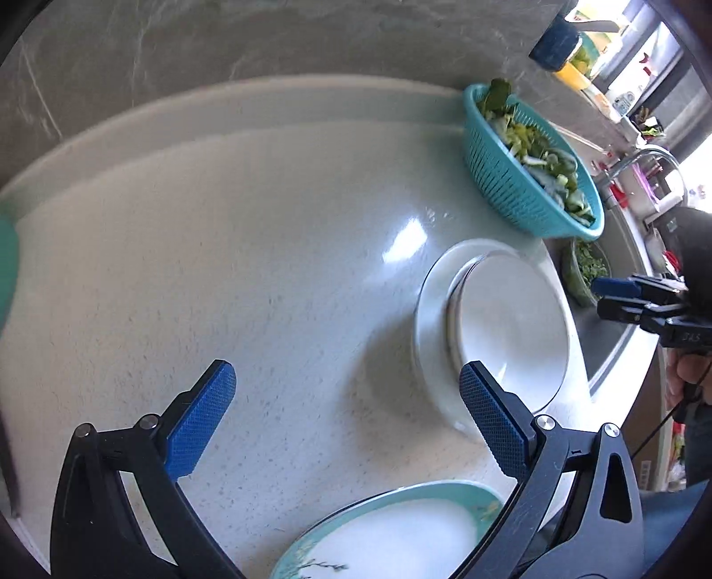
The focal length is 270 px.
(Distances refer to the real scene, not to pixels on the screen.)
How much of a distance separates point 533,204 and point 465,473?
273 millimetres

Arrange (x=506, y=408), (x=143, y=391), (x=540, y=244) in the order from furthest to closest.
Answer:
(x=540, y=244)
(x=143, y=391)
(x=506, y=408)

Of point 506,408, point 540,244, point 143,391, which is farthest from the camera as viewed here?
point 540,244

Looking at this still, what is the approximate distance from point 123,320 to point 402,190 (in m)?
0.294

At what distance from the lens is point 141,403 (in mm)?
147

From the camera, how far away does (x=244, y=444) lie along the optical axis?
160mm

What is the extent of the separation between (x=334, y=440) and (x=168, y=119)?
34.3 centimetres

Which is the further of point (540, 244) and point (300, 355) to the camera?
point (540, 244)

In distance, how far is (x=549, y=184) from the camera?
254 mm

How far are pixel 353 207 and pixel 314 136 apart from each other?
0.351 ft

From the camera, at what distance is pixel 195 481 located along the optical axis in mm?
139

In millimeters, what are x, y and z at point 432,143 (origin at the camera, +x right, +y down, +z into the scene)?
(104, -205, 321)

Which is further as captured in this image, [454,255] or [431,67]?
[431,67]

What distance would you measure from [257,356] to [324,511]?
12.8 cm

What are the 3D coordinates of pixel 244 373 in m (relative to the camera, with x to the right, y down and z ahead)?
(-0.080, 0.056, 0.179)

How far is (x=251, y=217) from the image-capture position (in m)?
0.220

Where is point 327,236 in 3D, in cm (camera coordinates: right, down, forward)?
(-2.5, -5.0, 23.2)

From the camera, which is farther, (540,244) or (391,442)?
(540,244)

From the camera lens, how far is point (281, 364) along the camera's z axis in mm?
188

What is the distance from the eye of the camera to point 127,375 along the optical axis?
0.494 ft

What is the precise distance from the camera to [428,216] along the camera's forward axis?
27.1cm

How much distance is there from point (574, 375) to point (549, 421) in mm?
274

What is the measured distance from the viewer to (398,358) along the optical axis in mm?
210
